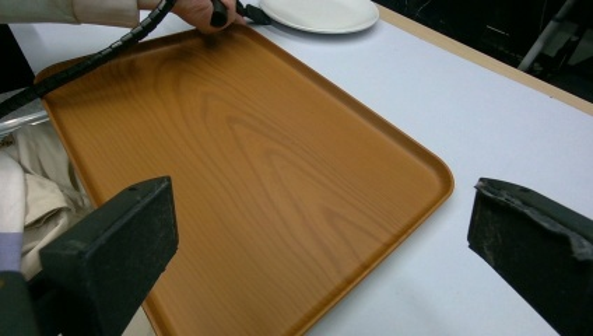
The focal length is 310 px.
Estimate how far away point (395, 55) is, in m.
0.444
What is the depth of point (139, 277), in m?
0.071
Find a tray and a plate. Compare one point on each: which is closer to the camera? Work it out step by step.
Tray: at (308, 186), depth ≈ 26.5 cm
Plate: at (326, 17), depth ≈ 50.1 cm
Depths: 26.5 < 50.1
Closer to the camera: tray
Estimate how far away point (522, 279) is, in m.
0.073
